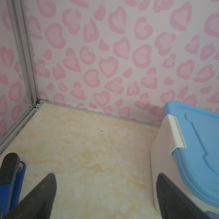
how to center the jaws on the blue stapler at (9, 187)? left or right, up or down, how much
A. left 19.0 cm, down 15.3 cm
B. right 19.0 cm, up 15.3 cm
C. left 19.0 cm, up 15.3 cm
D. right 19.0 cm, down 15.3 cm
A
What's the along-axis gap between the gripper tips and the blue stapler at (9, 187)?
A. 36.8 cm
B. 9.7 cm
C. 18.9 cm
B
